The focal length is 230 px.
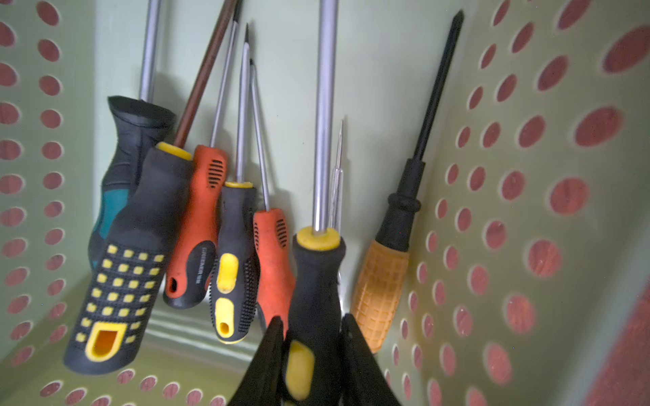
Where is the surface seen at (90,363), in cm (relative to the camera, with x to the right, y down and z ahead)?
(-9.1, 6.1, 9.1)

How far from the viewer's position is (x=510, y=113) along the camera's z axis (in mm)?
75

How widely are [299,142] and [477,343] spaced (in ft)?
0.353

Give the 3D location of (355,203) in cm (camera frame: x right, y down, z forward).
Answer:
(2.1, 0.2, 12.8)

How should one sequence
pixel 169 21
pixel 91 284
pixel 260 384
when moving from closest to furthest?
pixel 260 384 < pixel 91 284 < pixel 169 21

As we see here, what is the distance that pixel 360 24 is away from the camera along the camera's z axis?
0.112 metres

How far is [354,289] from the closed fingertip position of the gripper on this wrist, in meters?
0.045

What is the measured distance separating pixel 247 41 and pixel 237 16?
0.040 ft

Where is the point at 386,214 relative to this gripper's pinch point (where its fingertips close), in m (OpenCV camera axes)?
(0.037, -0.044, 0.029)

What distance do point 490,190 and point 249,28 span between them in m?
0.129

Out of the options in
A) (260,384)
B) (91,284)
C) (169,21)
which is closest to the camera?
(260,384)

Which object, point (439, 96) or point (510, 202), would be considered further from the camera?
point (439, 96)

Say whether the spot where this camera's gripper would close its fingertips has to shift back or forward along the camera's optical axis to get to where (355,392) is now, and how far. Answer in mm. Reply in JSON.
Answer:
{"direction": "back", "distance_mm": 32}

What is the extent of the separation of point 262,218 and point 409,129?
0.292 ft

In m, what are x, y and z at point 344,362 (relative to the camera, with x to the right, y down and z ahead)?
(0.009, 0.050, 0.076)

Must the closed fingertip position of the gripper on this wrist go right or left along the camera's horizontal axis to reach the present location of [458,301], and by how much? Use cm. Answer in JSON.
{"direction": "right", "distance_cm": 5.1}

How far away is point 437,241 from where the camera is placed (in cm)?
10.3

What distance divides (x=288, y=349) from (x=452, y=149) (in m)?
0.103

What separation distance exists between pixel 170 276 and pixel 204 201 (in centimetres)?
4.1

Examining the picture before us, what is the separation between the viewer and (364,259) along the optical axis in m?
0.132

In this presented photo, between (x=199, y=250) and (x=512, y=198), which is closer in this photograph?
(x=512, y=198)

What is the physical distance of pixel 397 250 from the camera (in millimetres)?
120

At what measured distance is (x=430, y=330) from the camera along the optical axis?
3.80 inches

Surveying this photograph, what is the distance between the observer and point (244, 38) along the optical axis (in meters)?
0.118

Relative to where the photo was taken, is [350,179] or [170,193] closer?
[170,193]

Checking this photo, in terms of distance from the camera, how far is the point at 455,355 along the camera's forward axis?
0.080 m

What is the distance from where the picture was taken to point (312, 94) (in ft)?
0.392
